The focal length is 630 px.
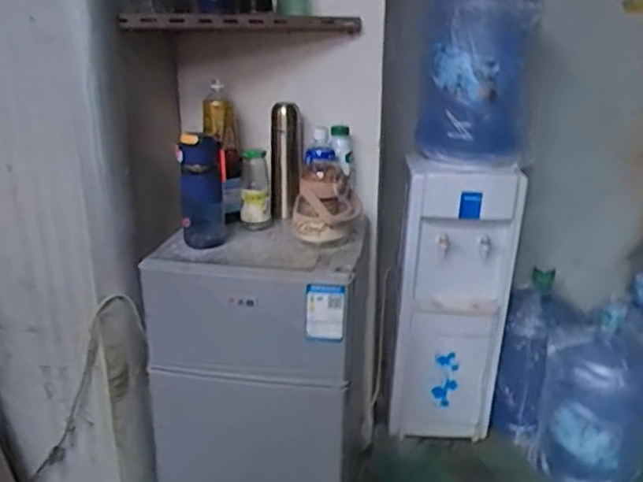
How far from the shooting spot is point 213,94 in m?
1.198

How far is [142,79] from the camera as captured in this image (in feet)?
3.614

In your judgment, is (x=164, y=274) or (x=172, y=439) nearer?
(x=164, y=274)

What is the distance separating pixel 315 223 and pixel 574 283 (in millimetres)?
1076

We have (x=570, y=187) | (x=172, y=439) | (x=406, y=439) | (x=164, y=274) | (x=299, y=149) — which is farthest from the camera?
(x=570, y=187)

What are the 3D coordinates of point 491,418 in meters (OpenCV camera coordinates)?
(0.458, 0.479, 1.690)

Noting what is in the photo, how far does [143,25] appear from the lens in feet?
3.369

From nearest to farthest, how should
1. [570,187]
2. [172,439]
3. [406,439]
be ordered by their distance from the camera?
[172,439] → [406,439] → [570,187]

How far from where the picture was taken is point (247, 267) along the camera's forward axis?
108.2 centimetres

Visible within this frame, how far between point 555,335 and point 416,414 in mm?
413

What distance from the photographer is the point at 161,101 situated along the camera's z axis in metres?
1.162

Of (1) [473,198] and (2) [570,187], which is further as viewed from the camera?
(2) [570,187]

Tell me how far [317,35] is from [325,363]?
0.644m

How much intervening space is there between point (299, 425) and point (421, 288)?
1.812 feet

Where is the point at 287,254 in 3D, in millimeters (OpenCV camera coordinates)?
(-62, 25, 1141)

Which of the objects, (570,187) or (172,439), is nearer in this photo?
(172,439)

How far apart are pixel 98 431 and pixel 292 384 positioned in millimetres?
446

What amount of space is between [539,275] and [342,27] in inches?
33.16

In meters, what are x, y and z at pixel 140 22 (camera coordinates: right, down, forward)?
(-0.292, -0.353, 1.012)

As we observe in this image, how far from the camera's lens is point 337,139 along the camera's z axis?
1.264 m

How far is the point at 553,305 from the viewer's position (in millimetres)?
1631

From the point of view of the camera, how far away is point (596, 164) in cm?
186.1

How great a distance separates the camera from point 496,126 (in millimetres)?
1421
